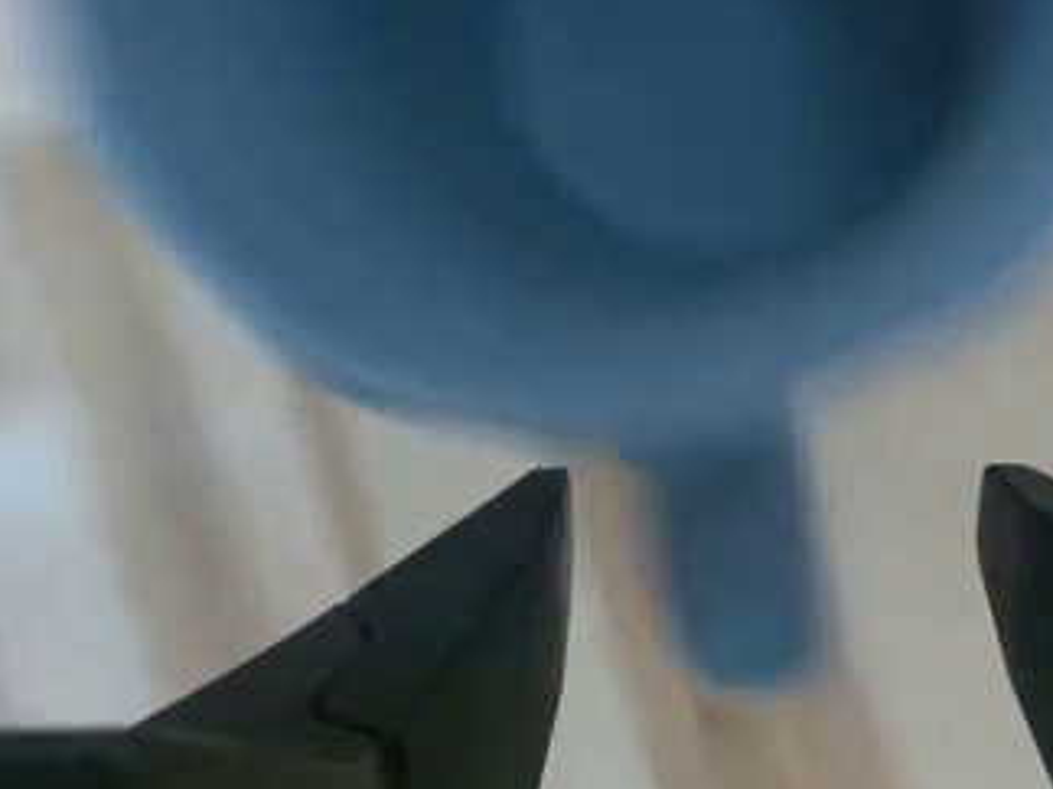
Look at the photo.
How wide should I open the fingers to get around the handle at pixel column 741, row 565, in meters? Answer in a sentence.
The span of the handle at pixel column 741, row 565 from edge to edge is 0.026 meters.
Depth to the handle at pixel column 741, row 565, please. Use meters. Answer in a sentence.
The handle at pixel column 741, row 565 lies at roughly 0.172 meters from the camera.
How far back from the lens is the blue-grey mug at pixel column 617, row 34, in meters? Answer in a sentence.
From the lens, the blue-grey mug at pixel column 617, row 34 is about 0.167 meters away.
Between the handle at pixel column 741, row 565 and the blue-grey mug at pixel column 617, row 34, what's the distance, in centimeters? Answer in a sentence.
The straight-line distance between the handle at pixel column 741, row 565 and the blue-grey mug at pixel column 617, row 34 is 8.7 centimeters.
